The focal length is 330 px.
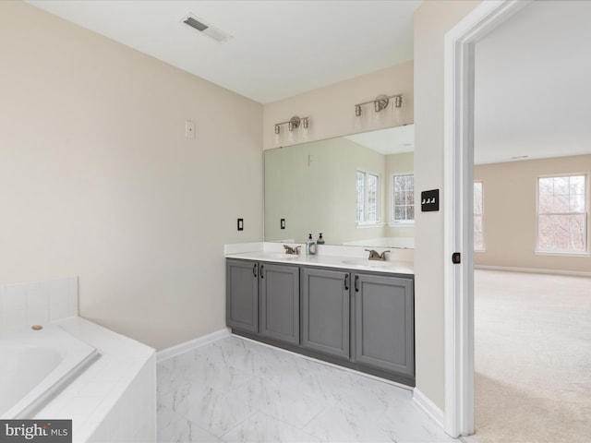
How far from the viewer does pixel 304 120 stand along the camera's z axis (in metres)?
3.27

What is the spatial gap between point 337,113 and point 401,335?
2030 millimetres

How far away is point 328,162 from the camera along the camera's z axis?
3184 millimetres

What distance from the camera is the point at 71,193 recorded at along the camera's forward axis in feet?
7.04

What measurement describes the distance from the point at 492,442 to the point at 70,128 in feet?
10.1

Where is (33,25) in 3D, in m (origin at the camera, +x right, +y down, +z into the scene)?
(-1.58, -1.19, 1.98)

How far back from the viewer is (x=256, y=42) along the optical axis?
2.39 m

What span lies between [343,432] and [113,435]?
117 cm

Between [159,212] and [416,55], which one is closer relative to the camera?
[416,55]

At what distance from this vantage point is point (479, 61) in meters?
2.68

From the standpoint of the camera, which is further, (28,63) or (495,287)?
(495,287)

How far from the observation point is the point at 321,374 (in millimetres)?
2438

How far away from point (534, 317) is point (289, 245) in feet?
9.88

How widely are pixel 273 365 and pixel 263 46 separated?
2.45 m

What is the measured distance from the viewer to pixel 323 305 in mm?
2557

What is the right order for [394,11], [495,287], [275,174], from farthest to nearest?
[495,287] > [275,174] > [394,11]

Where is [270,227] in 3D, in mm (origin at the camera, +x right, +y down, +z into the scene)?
(-279, 66, 3590)

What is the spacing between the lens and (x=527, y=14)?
2.01m

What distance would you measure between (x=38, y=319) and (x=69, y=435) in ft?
4.46

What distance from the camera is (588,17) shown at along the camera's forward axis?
6.69 feet

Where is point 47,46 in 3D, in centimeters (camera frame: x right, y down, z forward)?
(-155, -109, 204)

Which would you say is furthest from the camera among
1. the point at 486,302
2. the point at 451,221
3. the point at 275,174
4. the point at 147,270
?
the point at 486,302

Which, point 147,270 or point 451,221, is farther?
point 147,270
